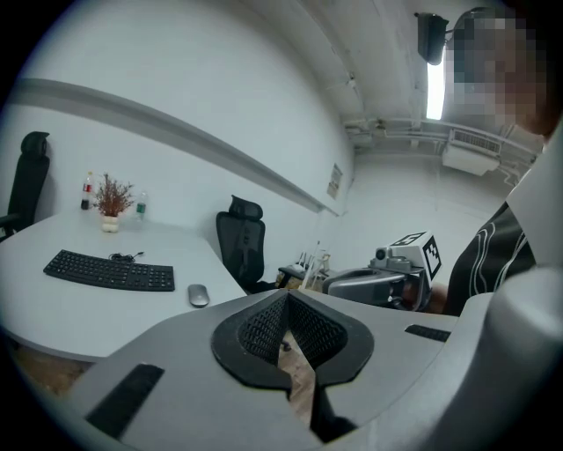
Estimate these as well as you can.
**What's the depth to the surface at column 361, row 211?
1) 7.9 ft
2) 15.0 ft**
1

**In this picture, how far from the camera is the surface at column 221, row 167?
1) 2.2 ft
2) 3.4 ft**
2

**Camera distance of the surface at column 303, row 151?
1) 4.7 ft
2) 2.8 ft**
1

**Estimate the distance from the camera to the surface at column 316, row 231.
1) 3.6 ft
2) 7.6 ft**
2

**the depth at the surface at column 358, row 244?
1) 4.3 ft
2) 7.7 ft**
2

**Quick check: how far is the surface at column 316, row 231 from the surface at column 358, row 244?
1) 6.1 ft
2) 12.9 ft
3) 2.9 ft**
3

